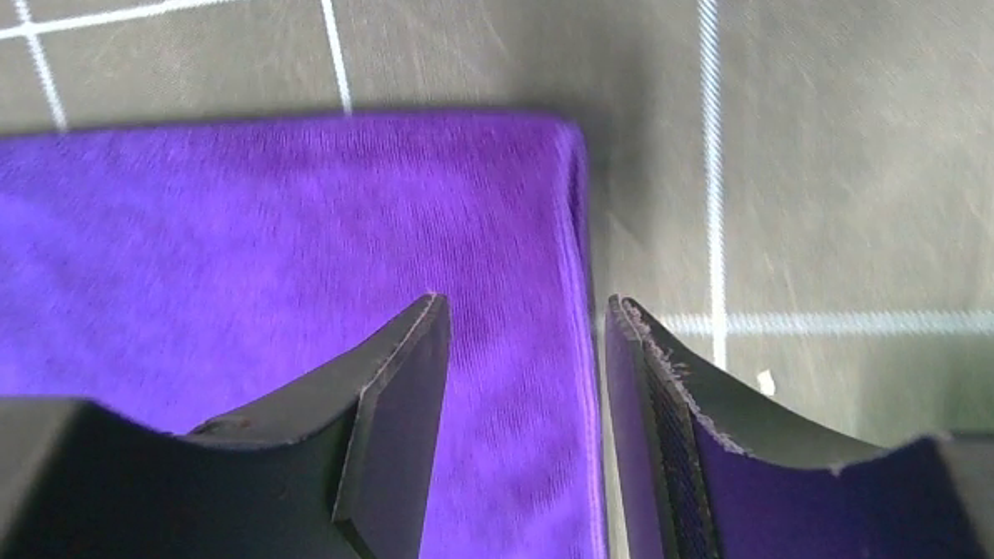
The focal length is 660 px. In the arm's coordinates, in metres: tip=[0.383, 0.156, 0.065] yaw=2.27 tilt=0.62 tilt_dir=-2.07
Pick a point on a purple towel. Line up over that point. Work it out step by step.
Purple towel: pixel (187, 266)
Where the gripper would land: (562, 255)
Offset right in the image ≈ -0.133 m
Offset up in the image ≈ -0.017 m
Image right, in the arm's axes = (cos(yaw), sin(yaw)) = (cos(2.27), sin(2.27)) = (-0.644, 0.765)
Image up, in the arm's axes = (-sin(yaw), cos(yaw)) = (-0.765, -0.644)
Move = offset right * image right + offset up * image up = -0.133 * (-0.644, 0.765) + (-0.017) * (-0.765, -0.644) = (0.099, -0.091) m
Target = tip + move = (0.383, 0.156) + (0.099, -0.091) = (0.482, 0.065) m
Distance to move = sqrt(0.099^2 + (-0.091)^2) = 0.134 m
Already lined up (within 0.02 m)? 0.134 >= 0.02, so no
